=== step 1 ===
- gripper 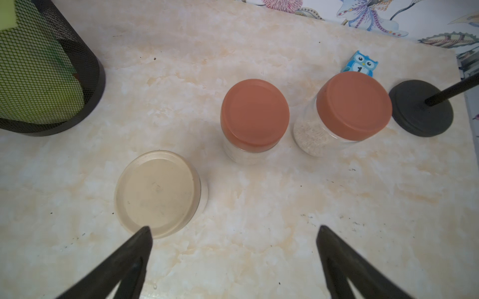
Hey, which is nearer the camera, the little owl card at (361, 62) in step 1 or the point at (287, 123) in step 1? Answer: The point at (287, 123) in step 1.
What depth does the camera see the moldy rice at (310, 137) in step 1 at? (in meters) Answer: Approximately 0.252 meters.
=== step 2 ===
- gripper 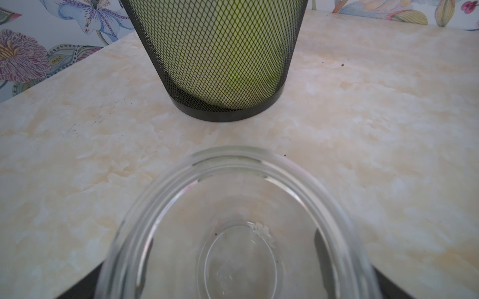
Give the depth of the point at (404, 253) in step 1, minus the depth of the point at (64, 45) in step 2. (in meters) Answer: -0.083 meters.
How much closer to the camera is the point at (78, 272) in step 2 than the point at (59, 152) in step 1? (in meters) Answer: 0.152 meters.
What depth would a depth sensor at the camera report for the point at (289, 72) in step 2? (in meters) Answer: Approximately 0.277 meters.
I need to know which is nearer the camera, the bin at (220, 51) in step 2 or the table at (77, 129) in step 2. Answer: The bin.
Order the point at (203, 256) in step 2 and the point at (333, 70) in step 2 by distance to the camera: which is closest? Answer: The point at (203, 256) in step 2.
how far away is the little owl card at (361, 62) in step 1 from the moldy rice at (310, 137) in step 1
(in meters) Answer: Approximately 0.232 meters.
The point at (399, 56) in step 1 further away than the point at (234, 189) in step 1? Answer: Yes.
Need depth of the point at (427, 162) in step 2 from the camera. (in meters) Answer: Approximately 0.174 meters.
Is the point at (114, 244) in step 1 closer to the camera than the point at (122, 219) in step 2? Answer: No.
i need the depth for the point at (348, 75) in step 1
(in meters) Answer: Approximately 0.217 meters.
